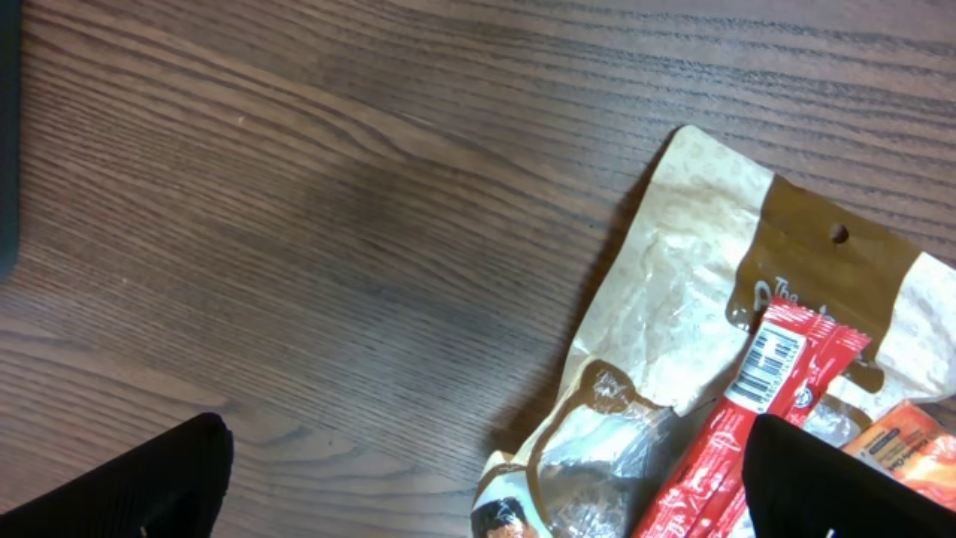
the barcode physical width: 1.5cm.
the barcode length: 3.2cm.
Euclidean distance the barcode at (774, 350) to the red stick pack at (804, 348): 1.0cm.
